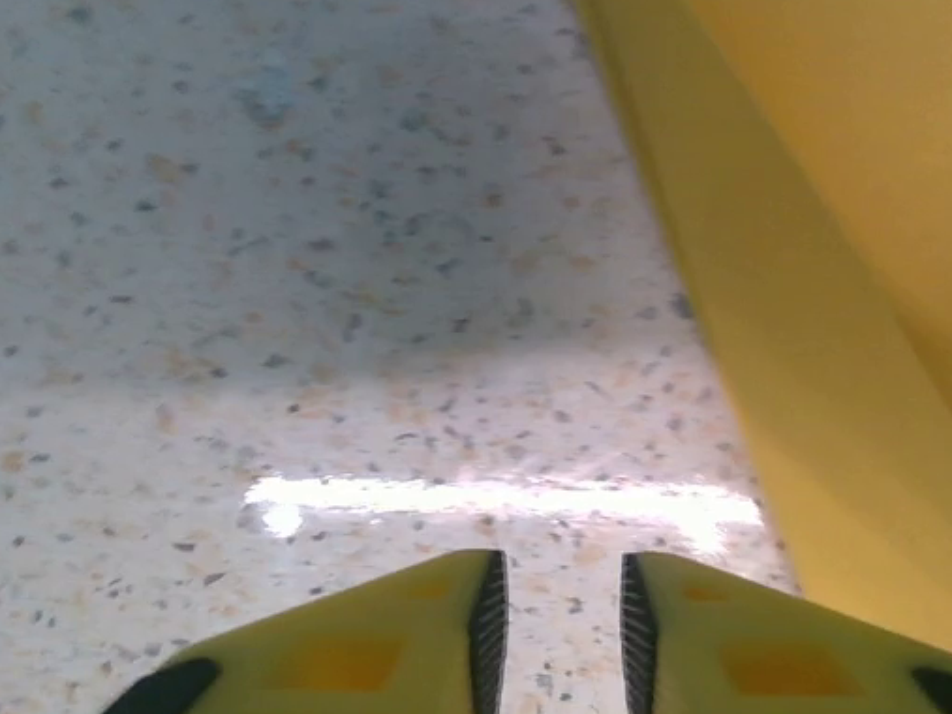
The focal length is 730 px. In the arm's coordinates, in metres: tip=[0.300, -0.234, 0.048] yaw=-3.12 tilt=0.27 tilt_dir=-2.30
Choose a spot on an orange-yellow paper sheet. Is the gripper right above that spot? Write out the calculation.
Orange-yellow paper sheet: at (889, 153)
Where the gripper would land: (526, 456)
Error right in the picture ≈ 0.061 m
Error up in the picture ≈ 0.051 m
Picture right, in the arm's axes = (cos(yaw), sin(yaw)) = (cos(-3.12), sin(-3.12)) = (-1.000, -0.022)
Picture up, in the arm's axes = (-sin(yaw), cos(yaw)) = (0.022, -1.000)
Move = error right × picture right + error up × picture up = 0.061 × (-1.000, -0.022) + 0.051 × (0.022, -1.000) = (-0.060, -0.052) m
Goal = tip + move = (0.300, -0.234) + (-0.060, -0.052) = (0.240, -0.286) m
Length of the move = √((-0.060)² + (-0.052)²) = 0.079 m
Lined up (within 0.02 m)? 0.079 ≥ 0.02, so no
